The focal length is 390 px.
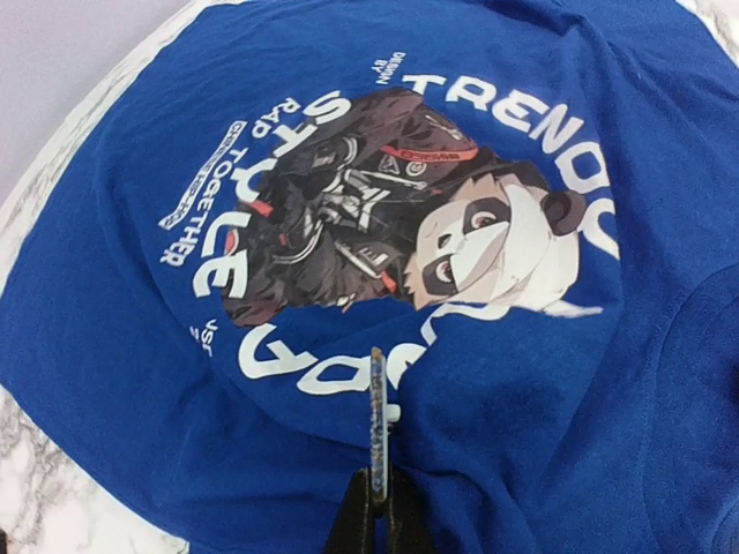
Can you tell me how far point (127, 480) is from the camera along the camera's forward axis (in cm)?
15.8

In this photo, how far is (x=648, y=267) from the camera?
0.144m

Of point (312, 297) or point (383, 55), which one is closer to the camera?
point (312, 297)

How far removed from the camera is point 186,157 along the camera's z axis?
0.804 ft

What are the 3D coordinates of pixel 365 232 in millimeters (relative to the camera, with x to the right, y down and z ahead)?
(-5, -25, 185)

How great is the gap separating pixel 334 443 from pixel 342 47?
0.269 metres

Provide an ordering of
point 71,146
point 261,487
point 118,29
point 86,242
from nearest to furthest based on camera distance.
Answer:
point 261,487 → point 86,242 → point 71,146 → point 118,29

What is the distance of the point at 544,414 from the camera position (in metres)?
0.127

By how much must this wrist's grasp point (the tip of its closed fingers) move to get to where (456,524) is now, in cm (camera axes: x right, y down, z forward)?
(2.7, 3.0, 2.2)

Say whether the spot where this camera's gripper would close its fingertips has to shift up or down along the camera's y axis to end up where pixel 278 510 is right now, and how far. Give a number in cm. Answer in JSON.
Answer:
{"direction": "down", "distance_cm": 3.8}

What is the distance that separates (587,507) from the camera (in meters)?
0.113

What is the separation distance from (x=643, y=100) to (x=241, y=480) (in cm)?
29.4

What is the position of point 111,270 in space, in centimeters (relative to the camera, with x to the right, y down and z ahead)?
(-17.6, -0.9, 21.8)

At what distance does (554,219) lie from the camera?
0.530 ft

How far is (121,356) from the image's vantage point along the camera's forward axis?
0.624 ft

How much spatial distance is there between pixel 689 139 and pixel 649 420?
0.162 meters

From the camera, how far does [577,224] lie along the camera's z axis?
5.86 inches

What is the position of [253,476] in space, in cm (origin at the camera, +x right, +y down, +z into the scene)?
(-5.1, 7.9, 14.3)

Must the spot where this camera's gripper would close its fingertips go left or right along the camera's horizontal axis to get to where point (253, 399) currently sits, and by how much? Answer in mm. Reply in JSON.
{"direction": "left", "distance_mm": 53}

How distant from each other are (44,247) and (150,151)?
0.446ft

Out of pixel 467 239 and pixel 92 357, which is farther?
pixel 92 357

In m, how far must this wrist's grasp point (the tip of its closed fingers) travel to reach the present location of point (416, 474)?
0.041

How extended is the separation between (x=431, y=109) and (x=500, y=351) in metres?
0.147

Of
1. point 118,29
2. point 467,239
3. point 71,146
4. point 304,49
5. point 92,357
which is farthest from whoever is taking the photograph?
point 118,29

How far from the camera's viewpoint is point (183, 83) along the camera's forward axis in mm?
297

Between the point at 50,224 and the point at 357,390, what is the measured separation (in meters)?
0.333

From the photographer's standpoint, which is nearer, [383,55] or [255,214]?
[255,214]
